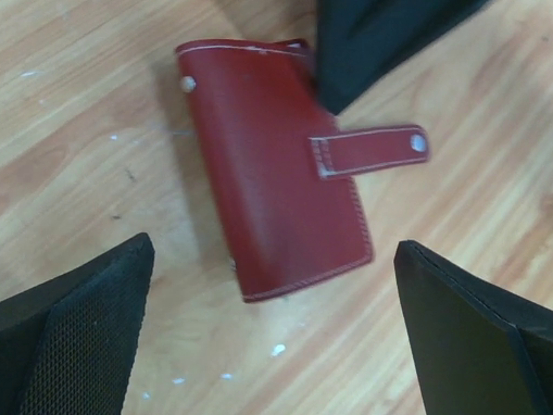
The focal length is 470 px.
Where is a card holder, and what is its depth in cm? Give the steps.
Pixel: (283, 161)
Edges: (284, 42), (349, 270)
Size in the image = sqrt((349 - 284)^2 + (270 - 42)^2) = 237 px
Actual size ≈ 10.5 cm
Distance = focal length * actual size / size in the image = 470 * 10.5 / 237 = 20.8 cm
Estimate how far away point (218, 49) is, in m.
0.19
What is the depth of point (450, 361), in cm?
10.1
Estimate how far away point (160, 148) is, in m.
0.20
